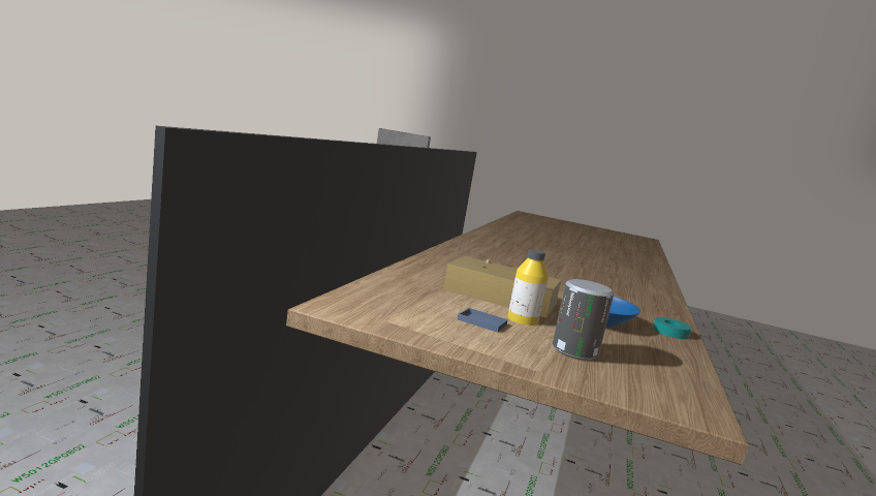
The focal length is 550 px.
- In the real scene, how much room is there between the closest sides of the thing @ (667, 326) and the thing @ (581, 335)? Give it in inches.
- 9.2 inches
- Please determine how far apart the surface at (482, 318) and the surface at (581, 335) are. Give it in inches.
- 7.2 inches
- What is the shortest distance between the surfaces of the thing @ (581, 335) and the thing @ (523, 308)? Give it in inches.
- 2.8 inches
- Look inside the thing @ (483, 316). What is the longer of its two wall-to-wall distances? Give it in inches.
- 2.7 inches
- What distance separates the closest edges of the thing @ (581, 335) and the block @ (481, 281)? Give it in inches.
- 4.6 inches
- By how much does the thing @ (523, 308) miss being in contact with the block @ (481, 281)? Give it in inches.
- 0.8 inches
